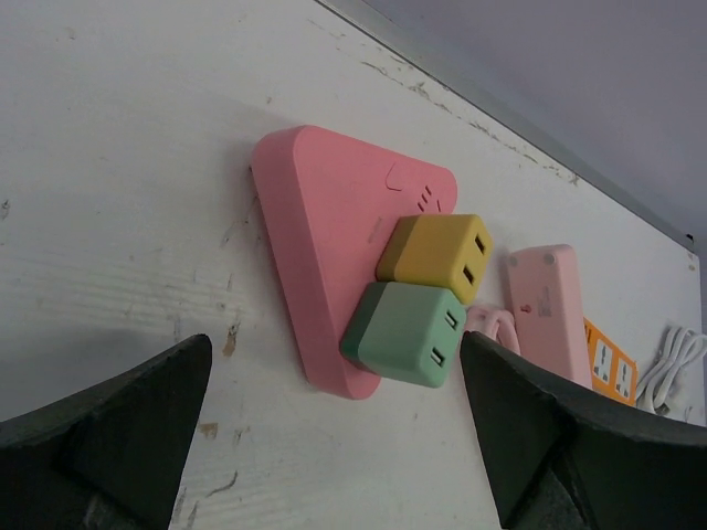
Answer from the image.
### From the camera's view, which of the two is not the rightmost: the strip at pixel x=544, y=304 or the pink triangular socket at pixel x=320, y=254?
the pink triangular socket

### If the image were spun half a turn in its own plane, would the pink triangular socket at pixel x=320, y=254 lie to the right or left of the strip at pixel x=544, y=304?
right

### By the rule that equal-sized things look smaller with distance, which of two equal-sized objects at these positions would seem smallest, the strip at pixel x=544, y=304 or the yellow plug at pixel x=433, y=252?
the strip

